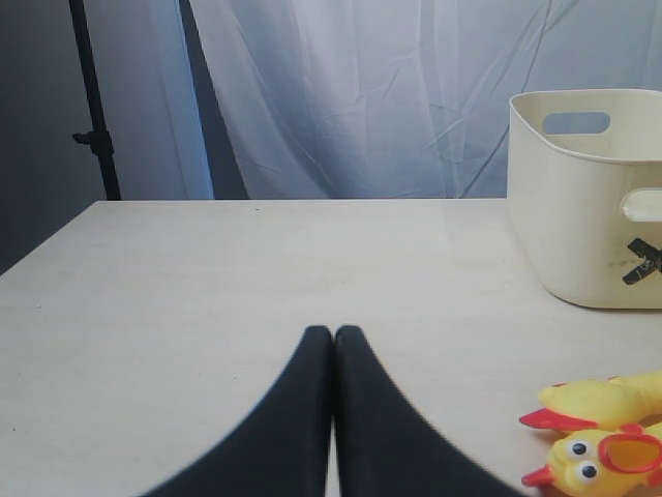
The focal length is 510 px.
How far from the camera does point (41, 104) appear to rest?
3.485 ft

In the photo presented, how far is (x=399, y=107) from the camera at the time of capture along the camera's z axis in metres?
0.808

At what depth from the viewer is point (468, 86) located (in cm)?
76.7

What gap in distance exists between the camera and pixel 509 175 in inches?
23.20

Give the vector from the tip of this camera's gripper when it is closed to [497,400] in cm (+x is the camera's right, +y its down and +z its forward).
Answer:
(11.8, 9.4, 24.8)

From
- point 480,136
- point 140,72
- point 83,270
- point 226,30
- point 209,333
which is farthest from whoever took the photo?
point 140,72

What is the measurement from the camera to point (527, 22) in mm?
717

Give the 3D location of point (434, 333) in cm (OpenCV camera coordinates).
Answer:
(9.0, 9.3, 43.7)

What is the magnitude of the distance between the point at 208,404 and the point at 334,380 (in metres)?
0.314

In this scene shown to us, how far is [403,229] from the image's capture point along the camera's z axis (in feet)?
2.022

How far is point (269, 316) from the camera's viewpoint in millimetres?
473

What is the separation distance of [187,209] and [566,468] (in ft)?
1.821

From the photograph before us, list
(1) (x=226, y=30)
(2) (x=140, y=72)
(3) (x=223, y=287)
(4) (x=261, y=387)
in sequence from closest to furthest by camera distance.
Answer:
1. (4) (x=261, y=387)
2. (3) (x=223, y=287)
3. (1) (x=226, y=30)
4. (2) (x=140, y=72)

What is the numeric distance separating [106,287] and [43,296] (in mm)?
59

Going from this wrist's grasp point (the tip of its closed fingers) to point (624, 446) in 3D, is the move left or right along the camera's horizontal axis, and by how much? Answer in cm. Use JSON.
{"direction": "right", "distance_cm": 15.6}

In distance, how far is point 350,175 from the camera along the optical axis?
900 mm

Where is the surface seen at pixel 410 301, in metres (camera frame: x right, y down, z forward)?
(0.076, 0.073, 0.481)

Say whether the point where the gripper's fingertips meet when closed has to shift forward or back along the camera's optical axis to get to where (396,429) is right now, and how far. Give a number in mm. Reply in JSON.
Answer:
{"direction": "back", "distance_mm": 44}

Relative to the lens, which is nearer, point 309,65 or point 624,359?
point 624,359

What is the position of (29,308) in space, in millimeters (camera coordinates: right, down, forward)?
(-295, 82, 505)

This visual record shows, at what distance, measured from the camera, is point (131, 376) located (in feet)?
1.350

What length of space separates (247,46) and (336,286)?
522 millimetres

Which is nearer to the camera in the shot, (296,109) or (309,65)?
(309,65)

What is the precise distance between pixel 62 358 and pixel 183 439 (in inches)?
6.10

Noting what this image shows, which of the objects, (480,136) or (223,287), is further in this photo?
(480,136)

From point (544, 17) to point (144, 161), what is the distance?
797mm

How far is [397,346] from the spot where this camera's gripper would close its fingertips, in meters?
0.318
